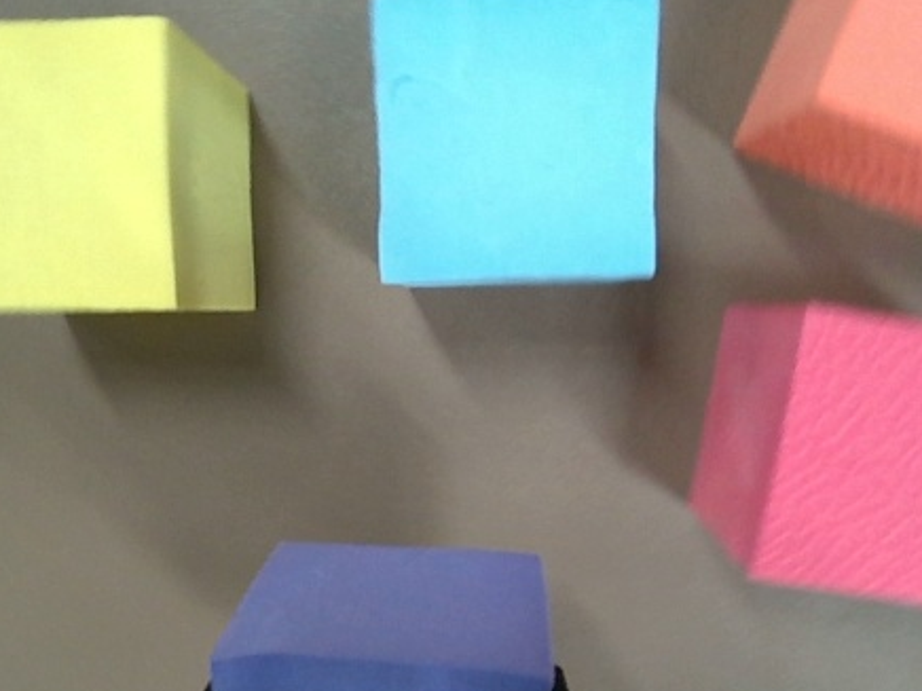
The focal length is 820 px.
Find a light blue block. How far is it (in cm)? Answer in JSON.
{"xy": [514, 85], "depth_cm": 17.0}
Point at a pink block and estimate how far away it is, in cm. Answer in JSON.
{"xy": [887, 455], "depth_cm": 17.3}
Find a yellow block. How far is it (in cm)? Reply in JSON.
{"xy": [79, 148], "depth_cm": 17.6}
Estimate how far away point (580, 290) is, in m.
0.233
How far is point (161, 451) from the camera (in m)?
0.248
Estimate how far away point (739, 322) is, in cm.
21.7
